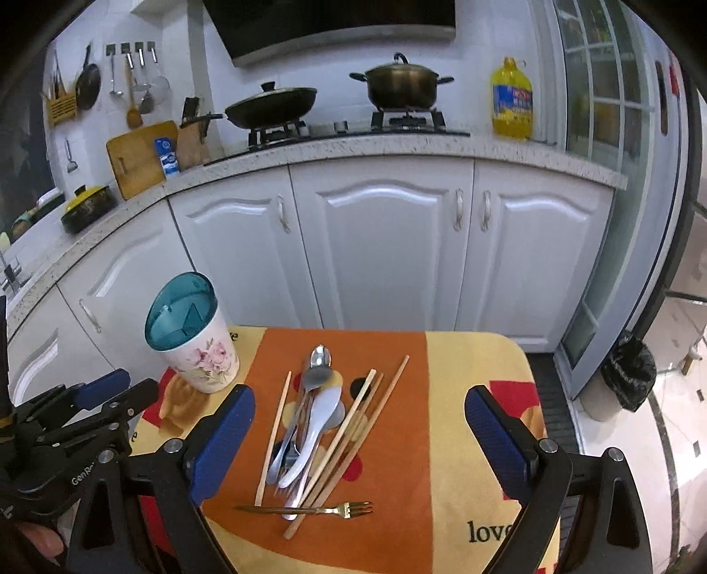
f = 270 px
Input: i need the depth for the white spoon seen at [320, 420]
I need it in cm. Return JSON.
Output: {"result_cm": 29.3}
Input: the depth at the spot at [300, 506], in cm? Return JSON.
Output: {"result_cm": 23.1}
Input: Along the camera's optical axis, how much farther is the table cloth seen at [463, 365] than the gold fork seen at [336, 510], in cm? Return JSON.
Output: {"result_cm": 12.6}
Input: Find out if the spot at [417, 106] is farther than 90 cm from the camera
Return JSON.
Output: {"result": false}
